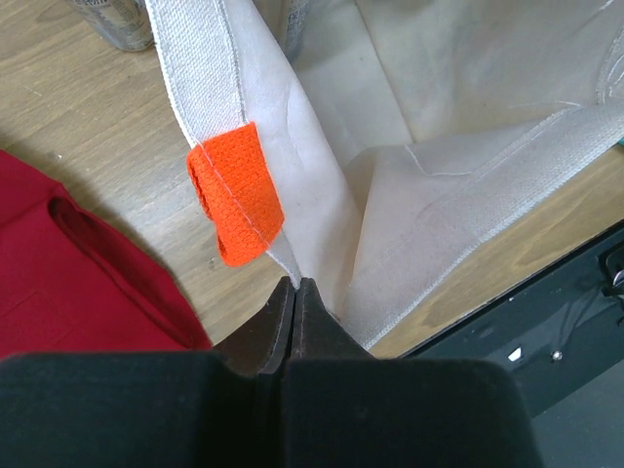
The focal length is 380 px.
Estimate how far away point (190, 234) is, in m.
0.325
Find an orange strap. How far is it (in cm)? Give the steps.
Position in the image: (228, 173)
Endpoints: (217, 137), (261, 252)
Size in the image = √((261 - 217)² + (252 - 137)²) = 123 px
True size ≈ 3.9 cm
Distance from the camera = focal length × true size / size in the image = 380 × 3.9 / 123 = 12.0 cm
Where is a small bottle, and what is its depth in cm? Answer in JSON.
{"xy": [120, 19], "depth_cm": 25.4}
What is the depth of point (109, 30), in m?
0.265
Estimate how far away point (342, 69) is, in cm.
32.3
